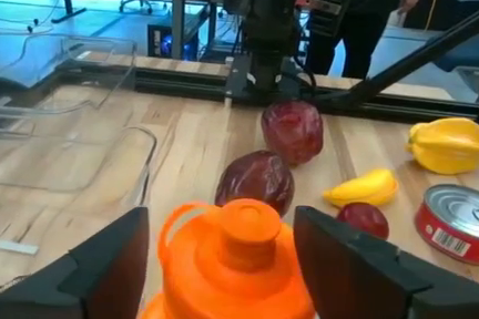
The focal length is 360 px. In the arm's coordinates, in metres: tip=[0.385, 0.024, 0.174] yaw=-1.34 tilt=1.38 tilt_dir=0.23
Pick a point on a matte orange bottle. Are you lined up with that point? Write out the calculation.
Matte orange bottle: pixel (231, 309)
Where the gripper would land if lowered vertically: (226, 222)
Gap right in the image ≈ 0.000 m
Gap up in the image ≈ -0.025 m
Image right, in the arm's axes = (cos(yaw), sin(yaw)) = (cos(-1.34), sin(-1.34)) = (0.229, -0.973)
Image up, in the arm's axes = (-sin(yaw), cos(yaw)) = (0.973, 0.229)
Move = gap right × image right + gap up × image up = 0.000 × (0.229, -0.973) + (-0.025) × (0.973, 0.229) = (-0.024, -0.006) m
New position = tip + move = (0.385, 0.024) + (-0.024, -0.006) = (0.361, 0.018) m
Length of the move = √((-0.024)² + (-0.006)²) = 0.025 m
Lined up (within 0.02 m)? 0.025 ≥ 0.02, so no
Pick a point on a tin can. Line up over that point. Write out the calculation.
Tin can: pixel (468, 224)
Where the gripper would land if lowered vertically: (226, 222)
Gap right in the image ≈ 0.259 m
Gap up in the image ≈ 0.179 m
Image right, in the arm's axes = (cos(yaw), sin(yaw)) = (cos(-1.34), sin(-1.34)) = (0.229, -0.973)
Image up, in the arm's axes = (-sin(yaw), cos(yaw)) = (0.973, 0.229)
Move = gap right × image right + gap up × image up = 0.259 × (0.229, -0.973) + 0.179 × (0.973, 0.229) = (0.233, -0.211) m
New position = tip + move = (0.385, 0.024) + (0.233, -0.211) = (0.618, -0.187) m
Length of the move = √(0.233² + (-0.211)²) = 0.314 m
Lined up to begin with (within 0.02 m)? 0.314 ≥ 0.02, so no
